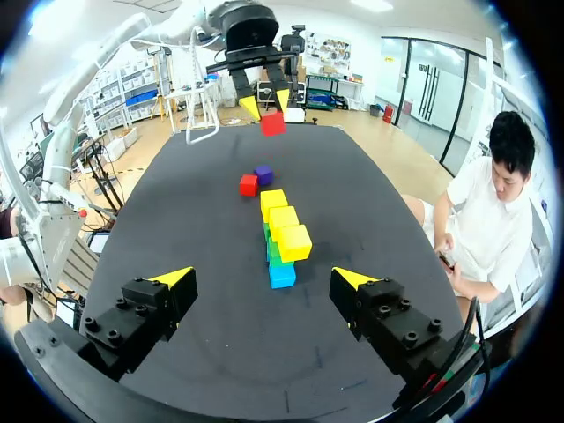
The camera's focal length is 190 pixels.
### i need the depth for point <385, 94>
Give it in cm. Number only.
339.1

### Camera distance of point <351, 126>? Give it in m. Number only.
2.923

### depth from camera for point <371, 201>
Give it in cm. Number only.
36.8

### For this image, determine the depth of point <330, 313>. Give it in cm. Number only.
20.9

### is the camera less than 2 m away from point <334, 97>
No.

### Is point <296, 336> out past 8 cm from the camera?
Yes.

